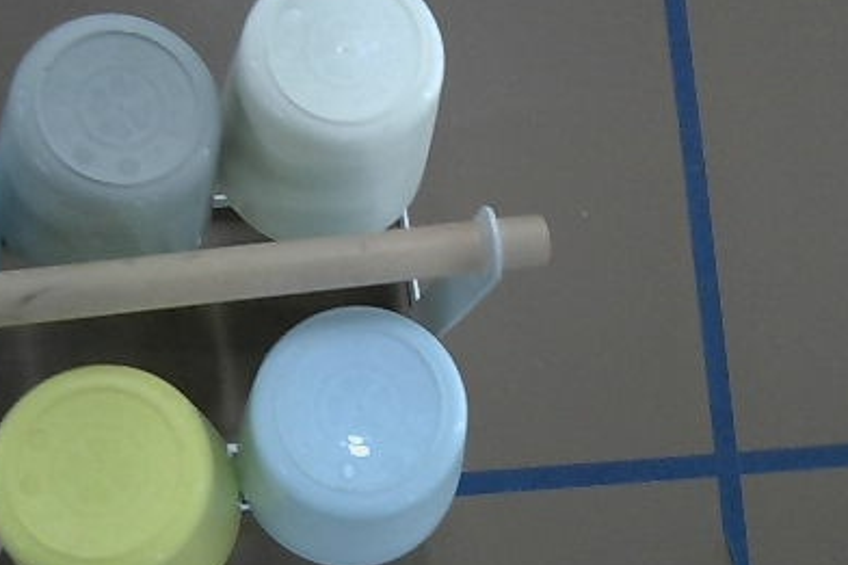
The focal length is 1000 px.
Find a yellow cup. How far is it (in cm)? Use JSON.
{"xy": [115, 514], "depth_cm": 24.9}
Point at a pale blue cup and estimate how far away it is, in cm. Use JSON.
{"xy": [351, 457], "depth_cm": 25.6}
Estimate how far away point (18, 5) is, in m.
0.434
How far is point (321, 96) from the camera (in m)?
0.276
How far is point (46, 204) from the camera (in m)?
0.279
